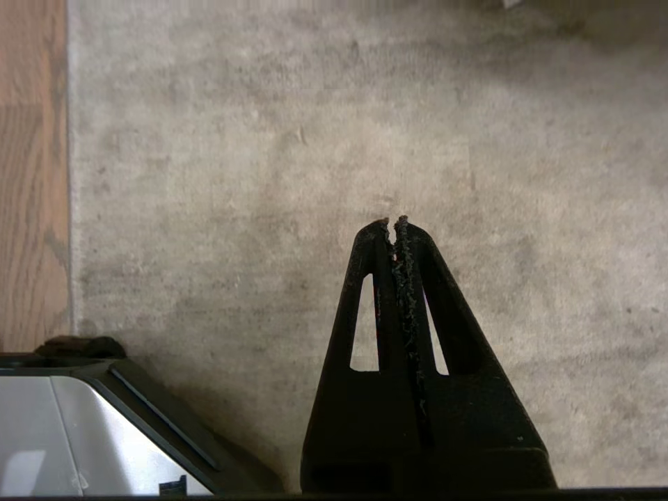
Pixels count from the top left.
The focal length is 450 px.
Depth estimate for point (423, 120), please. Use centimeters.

The camera is 60.0 cm from point (423, 120).

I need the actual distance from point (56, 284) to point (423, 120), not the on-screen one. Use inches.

Roughly 20.8 in.

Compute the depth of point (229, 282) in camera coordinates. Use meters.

Depth: 0.591 m.

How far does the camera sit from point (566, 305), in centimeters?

I'd say 57.1 cm.

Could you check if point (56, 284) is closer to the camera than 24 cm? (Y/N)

N

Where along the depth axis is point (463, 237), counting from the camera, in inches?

Roughly 22.9 in.

